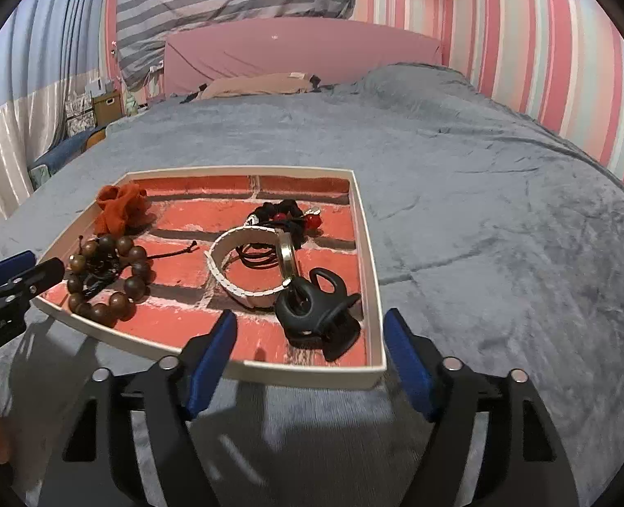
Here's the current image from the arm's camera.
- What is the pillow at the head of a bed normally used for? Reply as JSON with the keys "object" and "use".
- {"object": "pillow", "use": "supporting the head while resting or sleeping"}
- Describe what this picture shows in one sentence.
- A shallow tray with a brick pattern holds a few small accessories on a grey-covered bed, with dark gripper fingers with blue tips in the foreground and a striped wall behind.
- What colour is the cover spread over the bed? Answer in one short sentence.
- The bed cover is grey.
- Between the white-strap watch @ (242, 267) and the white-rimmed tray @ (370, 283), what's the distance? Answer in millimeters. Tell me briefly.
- Measured point to point, the white-strap watch @ (242, 267) and the white-rimmed tray @ (370, 283) are 104 millimetres apart.
